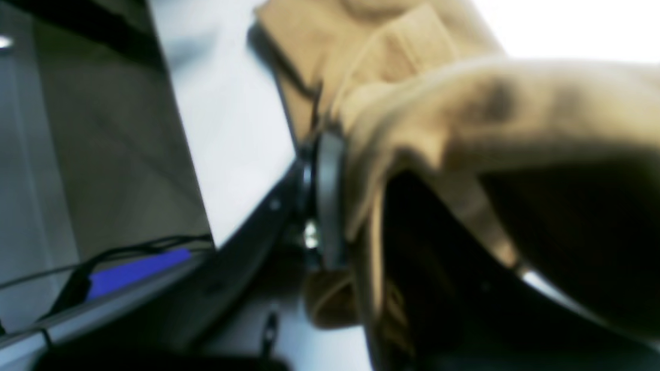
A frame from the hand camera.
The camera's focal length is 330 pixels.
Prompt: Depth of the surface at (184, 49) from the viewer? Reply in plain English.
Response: That's 0.235 m.

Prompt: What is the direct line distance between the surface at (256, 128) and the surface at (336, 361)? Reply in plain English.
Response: Looks like 0.167 m.

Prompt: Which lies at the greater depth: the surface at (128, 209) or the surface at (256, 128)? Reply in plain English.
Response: The surface at (128, 209) is the more distant one.

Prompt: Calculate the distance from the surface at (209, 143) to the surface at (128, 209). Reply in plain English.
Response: ~1.131 m

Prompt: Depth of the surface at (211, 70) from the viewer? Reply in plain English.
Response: Depth: 0.231 m.

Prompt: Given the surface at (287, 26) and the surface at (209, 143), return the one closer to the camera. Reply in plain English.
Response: I'd say the surface at (287, 26).

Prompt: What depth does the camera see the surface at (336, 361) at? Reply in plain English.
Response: Estimated at 0.225 m.

